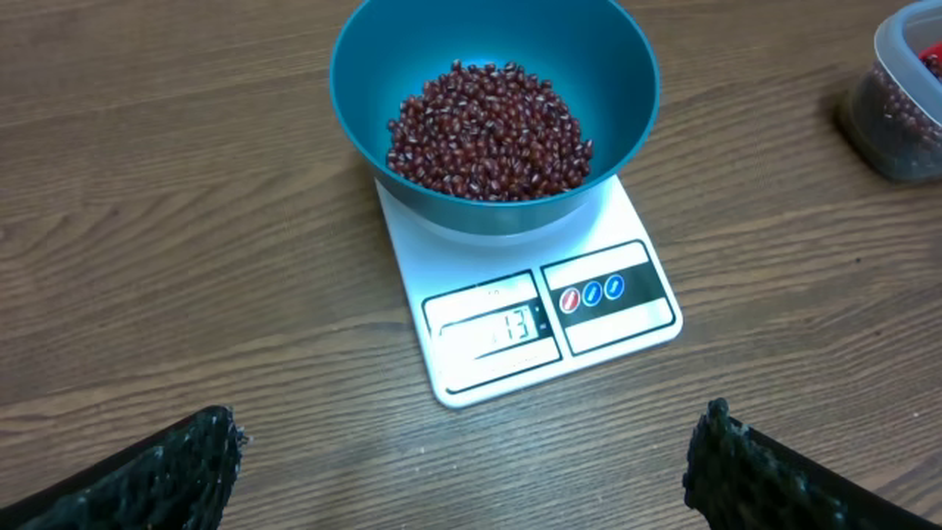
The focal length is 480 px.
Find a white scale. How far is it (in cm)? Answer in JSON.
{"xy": [545, 301], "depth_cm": 27.8}
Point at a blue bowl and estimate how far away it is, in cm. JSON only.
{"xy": [577, 43], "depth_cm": 29.1}
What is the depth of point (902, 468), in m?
0.263
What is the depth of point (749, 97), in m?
0.377
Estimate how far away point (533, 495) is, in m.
0.252
